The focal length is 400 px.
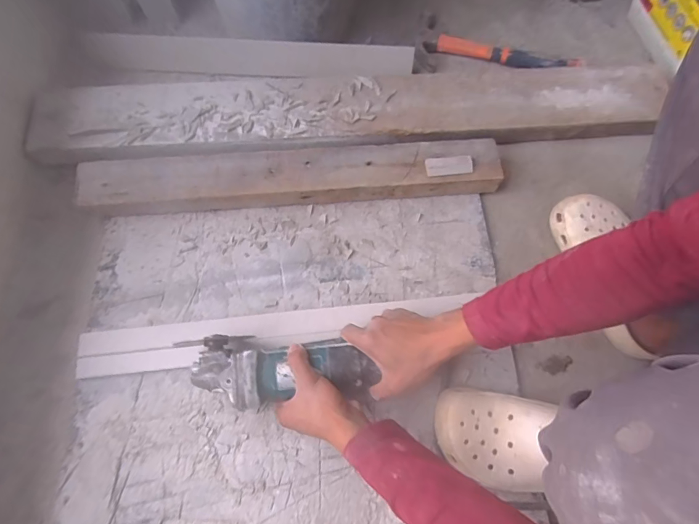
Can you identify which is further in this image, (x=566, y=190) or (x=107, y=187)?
(x=566, y=190)

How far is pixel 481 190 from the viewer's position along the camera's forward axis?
65.0 centimetres

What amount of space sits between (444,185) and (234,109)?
0.360m

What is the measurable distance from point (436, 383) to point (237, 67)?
25.46 inches

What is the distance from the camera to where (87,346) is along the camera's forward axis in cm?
54.7

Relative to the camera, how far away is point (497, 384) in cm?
55.0

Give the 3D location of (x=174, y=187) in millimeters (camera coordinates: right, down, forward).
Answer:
(-265, -114, 606)

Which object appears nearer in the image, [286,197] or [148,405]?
[148,405]

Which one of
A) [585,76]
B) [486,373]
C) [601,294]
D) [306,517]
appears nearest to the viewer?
[601,294]

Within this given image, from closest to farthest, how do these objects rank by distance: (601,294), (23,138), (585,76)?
1. (601,294)
2. (23,138)
3. (585,76)

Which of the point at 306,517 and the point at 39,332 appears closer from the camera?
the point at 306,517

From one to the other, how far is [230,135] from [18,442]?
52.0cm

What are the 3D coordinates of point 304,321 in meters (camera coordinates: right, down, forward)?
(-0.064, 0.085, 0.570)

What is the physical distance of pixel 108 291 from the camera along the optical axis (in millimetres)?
585

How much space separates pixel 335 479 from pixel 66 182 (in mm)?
631

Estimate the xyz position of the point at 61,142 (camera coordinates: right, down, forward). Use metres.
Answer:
(-0.437, -0.181, 0.604)

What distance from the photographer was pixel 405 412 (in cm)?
53.8

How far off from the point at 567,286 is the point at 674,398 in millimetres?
226

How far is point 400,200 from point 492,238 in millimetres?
159

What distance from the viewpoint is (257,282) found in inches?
23.67

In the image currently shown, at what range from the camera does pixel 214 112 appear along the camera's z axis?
640 millimetres

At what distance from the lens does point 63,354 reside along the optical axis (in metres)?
0.567

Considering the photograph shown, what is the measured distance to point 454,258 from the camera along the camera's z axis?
62.4 centimetres
